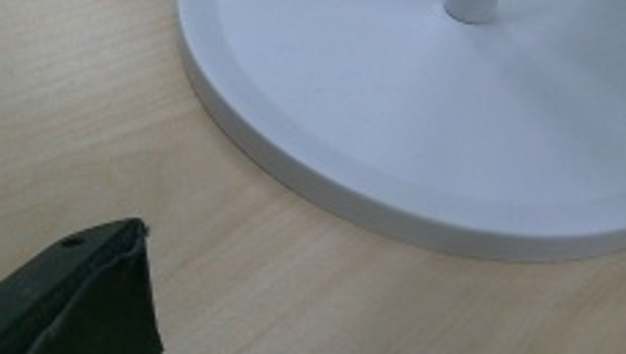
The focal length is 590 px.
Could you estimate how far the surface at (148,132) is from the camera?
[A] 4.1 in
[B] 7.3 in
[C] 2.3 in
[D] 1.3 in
[B]
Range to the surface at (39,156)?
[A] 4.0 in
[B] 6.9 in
[B]
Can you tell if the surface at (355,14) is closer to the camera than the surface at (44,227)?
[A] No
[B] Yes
[A]
